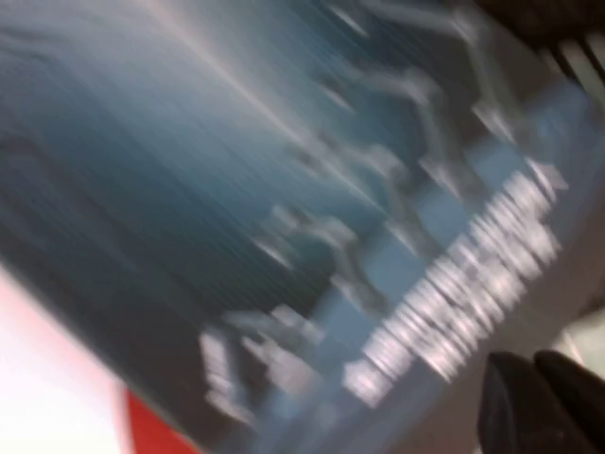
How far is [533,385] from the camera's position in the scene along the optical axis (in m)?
0.096

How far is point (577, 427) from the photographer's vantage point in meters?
0.085

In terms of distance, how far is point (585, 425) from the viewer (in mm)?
90

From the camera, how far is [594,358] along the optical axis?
1.128 feet
